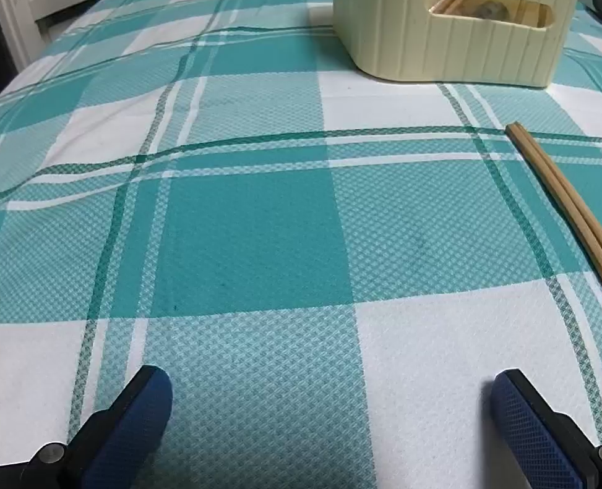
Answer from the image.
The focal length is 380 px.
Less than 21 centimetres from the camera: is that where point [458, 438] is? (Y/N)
Y

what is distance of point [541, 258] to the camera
13.2 centimetres

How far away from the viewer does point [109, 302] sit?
13.1 centimetres

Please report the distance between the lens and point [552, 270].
12.8 centimetres

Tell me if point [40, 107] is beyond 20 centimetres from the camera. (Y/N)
Y

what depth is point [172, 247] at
14.6 centimetres

